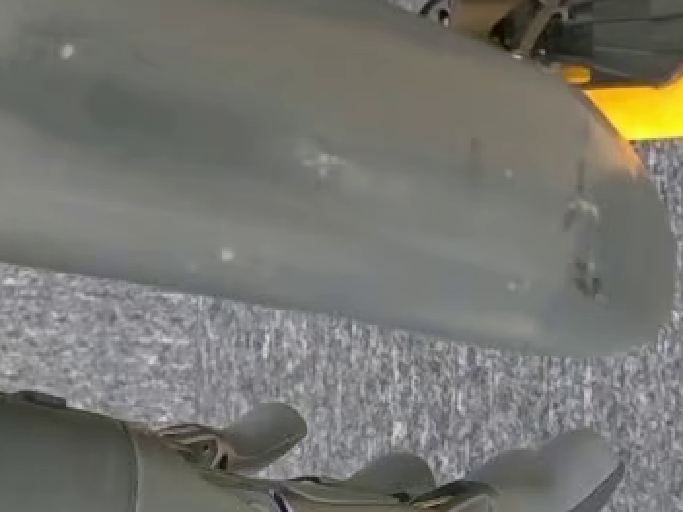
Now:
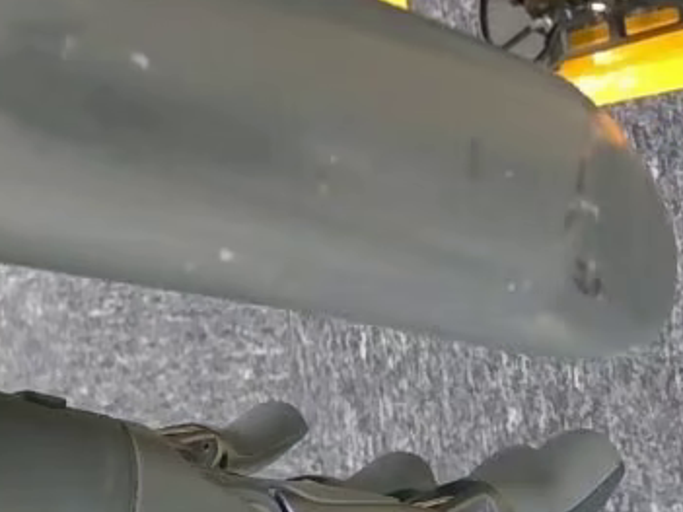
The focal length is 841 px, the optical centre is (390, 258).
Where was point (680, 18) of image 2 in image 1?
[590, 78]
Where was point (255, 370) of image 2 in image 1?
[160, 358]
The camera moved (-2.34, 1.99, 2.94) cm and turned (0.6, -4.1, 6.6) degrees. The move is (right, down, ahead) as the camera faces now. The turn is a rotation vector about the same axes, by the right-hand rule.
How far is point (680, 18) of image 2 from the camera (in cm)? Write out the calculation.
In image 1: (590, 78)
Lens distortion: small
With the camera's turn undone = (590, 78) rotated by (-0.6, 4.1, -6.6) degrees = (632, 58)
Shift in x = 632 − 680 = -48 px
Pixels from centre = 632 − 390 = 242 px
Depth = (focal length × move right − pixels from centre × move ahead) ÷ shift = (841 × (-2.34) − 242 × 2.94) ÷ (-48) = (-1967.94 − 711.48) ÷ (-48) = -2679.42 ÷ (-48) = 55.8 cm
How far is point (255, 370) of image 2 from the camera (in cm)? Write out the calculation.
In image 1: (160, 358)
Lens distortion: small
With the camera's turn undone = (160, 358) rotated by (-0.6, 4.1, -6.6) degrees = (236, 387)
Shift in x = 236 − 255 = -19 px
Pixels from centre = 236 − 390 = -154 px
Depth = (focal length × move right − pixels from centre × move ahead) ÷ shift = (841 × (-2.34) − (-154) × 2.94) ÷ (-19) = (-1967.94 − (-452.76)) ÷ (-19) = -1515.18 ÷ (-19) = 79.7 cm
